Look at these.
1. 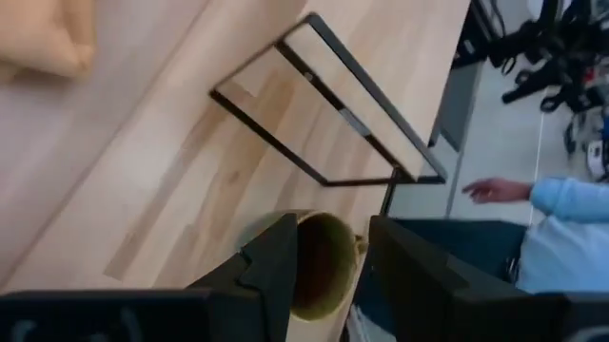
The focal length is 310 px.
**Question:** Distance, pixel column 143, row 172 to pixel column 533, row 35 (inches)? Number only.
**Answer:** 36.1

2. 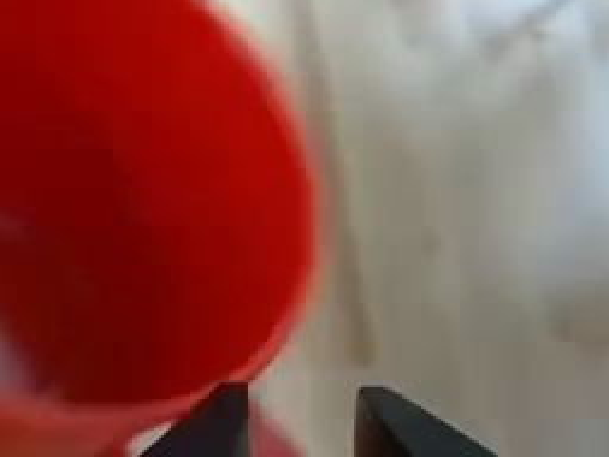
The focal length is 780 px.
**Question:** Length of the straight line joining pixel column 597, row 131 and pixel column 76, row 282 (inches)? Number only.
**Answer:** 11.1

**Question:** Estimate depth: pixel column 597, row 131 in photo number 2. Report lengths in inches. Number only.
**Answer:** 15.2

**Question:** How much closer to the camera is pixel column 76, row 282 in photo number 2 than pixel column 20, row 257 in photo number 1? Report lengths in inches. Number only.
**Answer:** 1.6

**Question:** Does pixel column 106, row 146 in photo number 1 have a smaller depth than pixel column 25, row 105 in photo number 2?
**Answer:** no

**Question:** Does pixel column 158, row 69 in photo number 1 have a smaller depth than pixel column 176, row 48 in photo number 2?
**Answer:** no

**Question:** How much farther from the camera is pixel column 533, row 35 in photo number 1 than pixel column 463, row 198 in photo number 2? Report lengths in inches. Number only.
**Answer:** 17.4

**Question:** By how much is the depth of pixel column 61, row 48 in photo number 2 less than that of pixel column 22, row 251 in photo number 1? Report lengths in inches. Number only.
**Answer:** 2.9

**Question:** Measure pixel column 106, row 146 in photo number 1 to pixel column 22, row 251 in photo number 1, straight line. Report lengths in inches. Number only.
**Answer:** 3.9

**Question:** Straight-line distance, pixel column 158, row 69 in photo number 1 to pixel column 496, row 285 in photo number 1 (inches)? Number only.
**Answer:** 12.1

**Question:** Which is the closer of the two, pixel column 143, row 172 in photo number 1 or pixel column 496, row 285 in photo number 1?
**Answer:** pixel column 496, row 285 in photo number 1

